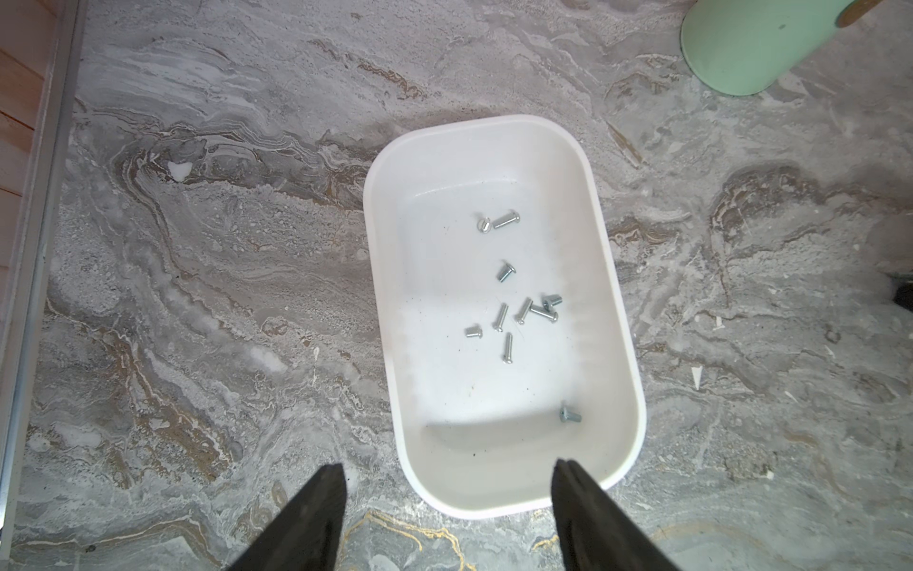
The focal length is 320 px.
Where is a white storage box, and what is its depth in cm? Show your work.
Pixel: (493, 503)
Endpoints: (381, 336), (621, 295)
Apparent size = √((621 − 381)² + (336 − 295)²) = 243 px
Physical size ≈ 15.9 cm
Distance = focal length × physical size ÷ apparent size = 320 × 15.9 ÷ 243 = 20.9 cm
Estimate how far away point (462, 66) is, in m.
0.30
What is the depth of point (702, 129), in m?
0.30
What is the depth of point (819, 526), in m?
0.26
